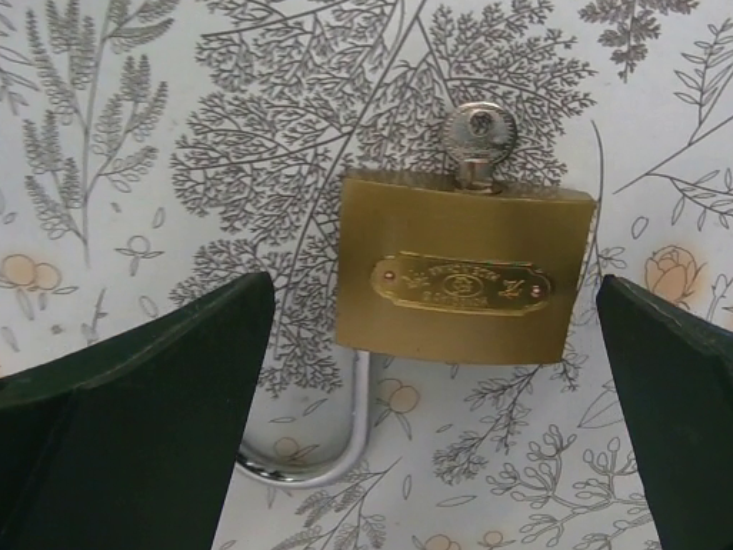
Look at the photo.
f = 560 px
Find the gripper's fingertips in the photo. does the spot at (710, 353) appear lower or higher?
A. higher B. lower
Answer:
B
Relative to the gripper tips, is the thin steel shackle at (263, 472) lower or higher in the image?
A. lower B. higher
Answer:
A
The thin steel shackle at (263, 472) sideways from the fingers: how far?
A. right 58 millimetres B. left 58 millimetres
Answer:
B
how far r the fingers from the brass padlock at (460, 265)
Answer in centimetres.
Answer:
0.9 centimetres
